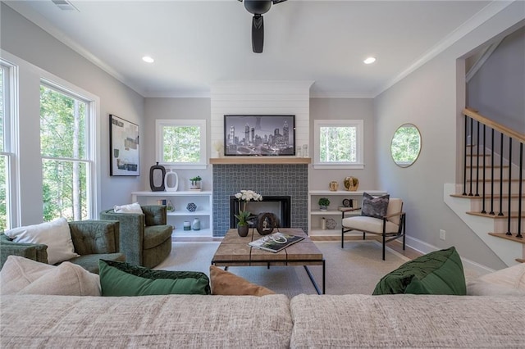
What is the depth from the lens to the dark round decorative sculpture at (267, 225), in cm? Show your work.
Opposite edges: (265, 212), (265, 235)
Physical size across the line of sight ≈ 27.6 cm
Apparent size = 235 - 212 = 23 px
Focal length ≈ 220 px
Depth = focal length × physical size / apparent size = 220 × 27.6 / 23 = 264.0 cm
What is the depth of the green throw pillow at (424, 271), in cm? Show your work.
Opposite edges: (371, 293), (466, 292)
Physical size across the line of sight ≈ 36.2 cm
Apparent size = √((466 - 371)² + (293 - 292)²) = 95 px
Depth = focal length × physical size / apparent size = 220 × 36.2 / 95 = 83.8 cm
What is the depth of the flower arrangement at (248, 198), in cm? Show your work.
Opposite edges: (240, 210), (262, 196)
Physical size across the line of sight ≈ 32.2 cm
Apparent size = √((262 - 240)² + (210 - 196)²) = 26 px
Depth = focal length × physical size / apparent size = 220 × 32.2 / 26 = 272.5 cm
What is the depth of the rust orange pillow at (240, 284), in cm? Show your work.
Opposite edges: (210, 266), (274, 293)
Physical size across the line of sight ≈ 26.9 cm
Apparent size = √((274 - 210)² + (293 - 266)²) = 69 px
Depth = focal length × physical size / apparent size = 220 × 26.9 / 69 = 85.8 cm
